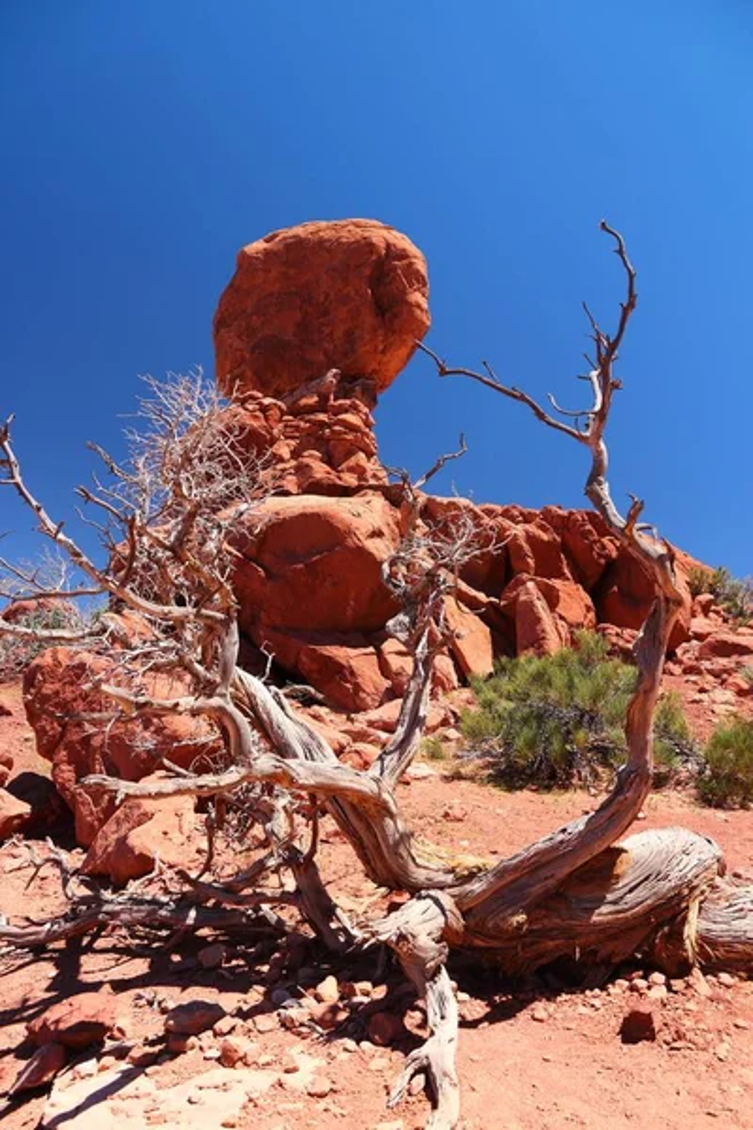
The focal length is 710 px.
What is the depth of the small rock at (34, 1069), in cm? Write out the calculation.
Edges: (56, 1042), (15, 1097)
True span ~ 34.2 cm
Span in pixels = sqrt((56 - 15)**2 + (1097 - 1042)**2) = 69 px
Distance = focal length * true span / span in pixels = 710 * 34.2 / 69 = 351.9 cm
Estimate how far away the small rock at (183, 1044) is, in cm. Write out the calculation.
Edges: (165, 1043), (198, 1043)
True span ~ 16.7 cm
Span in pixels = 198 - 165 = 33 px
Distance = focal length * true span / span in pixels = 710 * 16.7 / 33 = 359.3 cm
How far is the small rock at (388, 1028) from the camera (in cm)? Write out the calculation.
Edges: (366, 1029), (404, 1029)
True span ~ 19.6 cm
Span in pixels = 404 - 366 = 38 px
Distance = focal length * true span / span in pixels = 710 * 19.6 / 38 = 366.2 cm
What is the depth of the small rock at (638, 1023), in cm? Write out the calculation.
Edges: (619, 1026), (658, 1026)
True span ~ 19.4 cm
Span in pixels = 658 - 619 = 39 px
Distance = focal length * true span / span in pixels = 710 * 19.4 / 39 = 353.2 cm
